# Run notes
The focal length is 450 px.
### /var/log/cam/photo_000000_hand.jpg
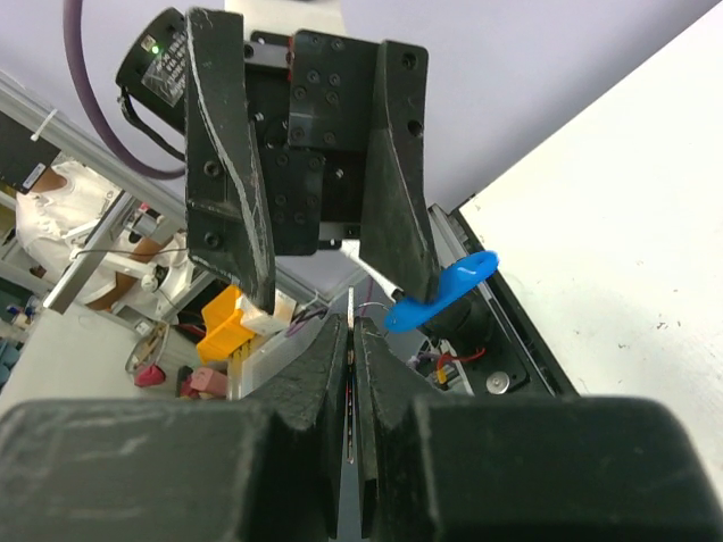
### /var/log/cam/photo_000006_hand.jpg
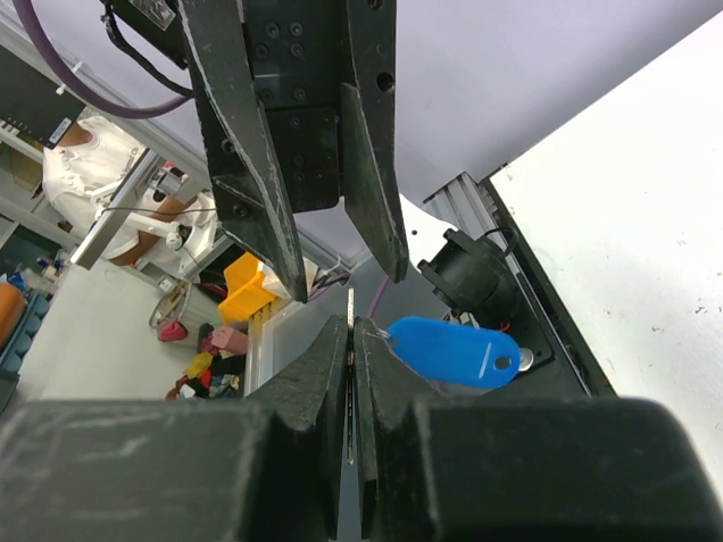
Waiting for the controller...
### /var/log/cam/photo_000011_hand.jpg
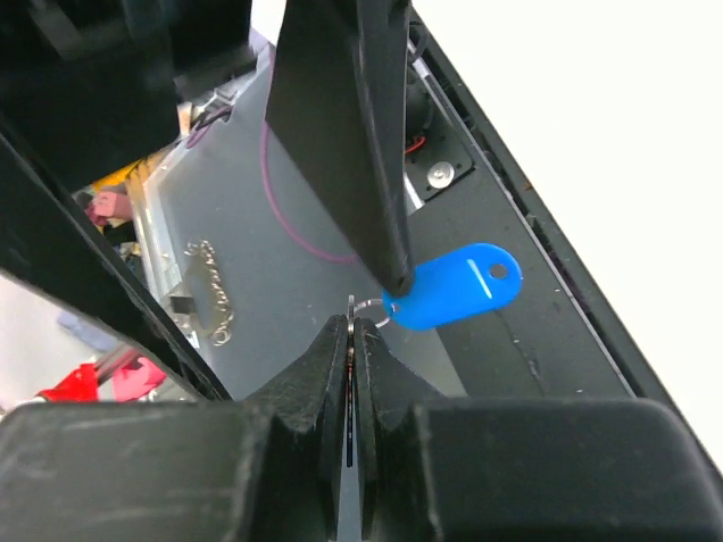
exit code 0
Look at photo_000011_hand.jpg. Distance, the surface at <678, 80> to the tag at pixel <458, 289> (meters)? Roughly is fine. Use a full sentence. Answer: In the real scene, the surface at <678, 80> and the tag at pixel <458, 289> are separated by 0.38 meters, point to point.
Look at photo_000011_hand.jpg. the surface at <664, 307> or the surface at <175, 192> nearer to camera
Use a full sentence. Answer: For the surface at <664, 307> versus the surface at <175, 192>, closer to the camera is the surface at <664, 307>.
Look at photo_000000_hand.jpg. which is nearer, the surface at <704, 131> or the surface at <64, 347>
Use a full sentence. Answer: Weighing the surface at <704, 131> against the surface at <64, 347> for camera distance, the nearer is the surface at <704, 131>.
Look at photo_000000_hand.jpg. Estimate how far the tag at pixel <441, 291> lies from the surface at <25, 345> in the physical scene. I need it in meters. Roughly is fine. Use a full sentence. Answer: The Euclidean distance from the surface at <25, 345> to the tag at pixel <441, 291> measures 2.63 meters.
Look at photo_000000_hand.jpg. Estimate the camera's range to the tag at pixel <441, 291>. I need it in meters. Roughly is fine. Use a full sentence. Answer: The tag at pixel <441, 291> appears at a camera distance of 0.17 meters.
